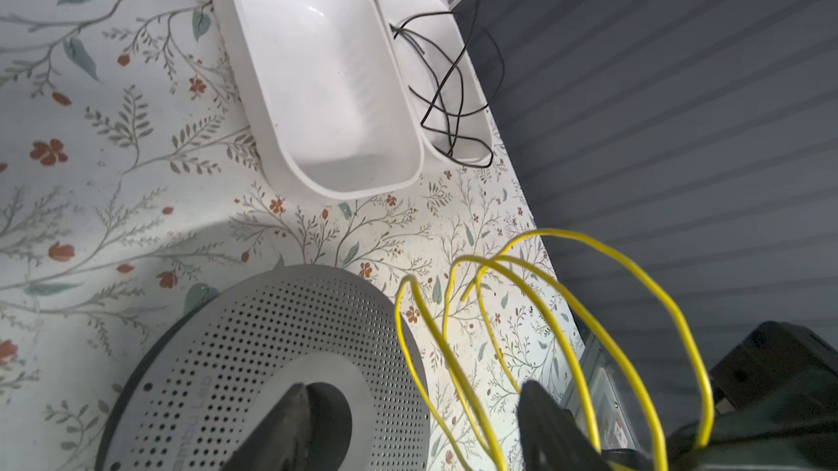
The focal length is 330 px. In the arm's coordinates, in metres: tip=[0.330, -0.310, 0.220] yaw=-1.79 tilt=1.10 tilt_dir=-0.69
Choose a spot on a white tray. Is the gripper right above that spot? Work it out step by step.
White tray: pixel (320, 70)
Going straight down, the gripper lands at: (248, 395)
Error right in the picture ≈ 0.033 m
Error up in the picture ≈ 0.304 m
Picture right, in the arm's axes = (cos(yaw), sin(yaw)) = (cos(-1.79), sin(-1.79)) = (-0.217, -0.976)
Picture up, in the arm's axes = (-sin(yaw), cos(yaw)) = (0.976, -0.217)
Move = error right * picture right + error up * picture up = 0.033 * (-0.217, -0.976) + 0.304 * (0.976, -0.217) = (0.290, -0.098) m
Target = tip + move = (0.330, -0.310) + (0.290, -0.098) = (0.620, -0.408) m
Distance to move = sqrt(0.290^2 + (-0.098)^2) = 0.306 m
Lined up (within 0.02 m)? 0.306 >= 0.02, so no
